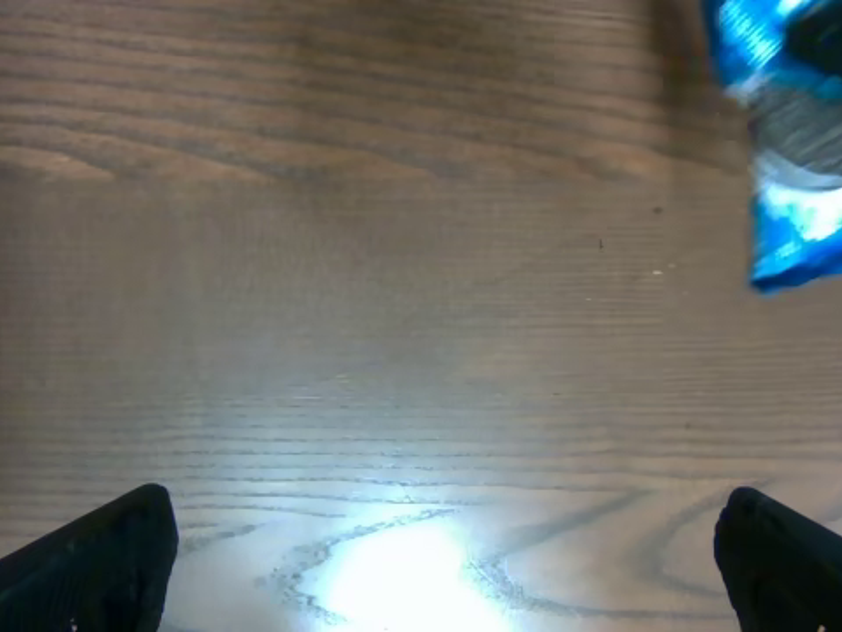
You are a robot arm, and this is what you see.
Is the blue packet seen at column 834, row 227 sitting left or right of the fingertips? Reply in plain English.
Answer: For the blue packet seen at column 834, row 227, it's right.
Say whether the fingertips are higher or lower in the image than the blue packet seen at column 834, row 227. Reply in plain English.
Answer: In the image, the fingertips appear lower than the blue packet seen at column 834, row 227.
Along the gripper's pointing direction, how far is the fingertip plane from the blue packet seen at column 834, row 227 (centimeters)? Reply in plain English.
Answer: 15.4 centimetres more.
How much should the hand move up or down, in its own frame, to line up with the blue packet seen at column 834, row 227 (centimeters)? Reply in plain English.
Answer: Jog 0.3 centimetres up.
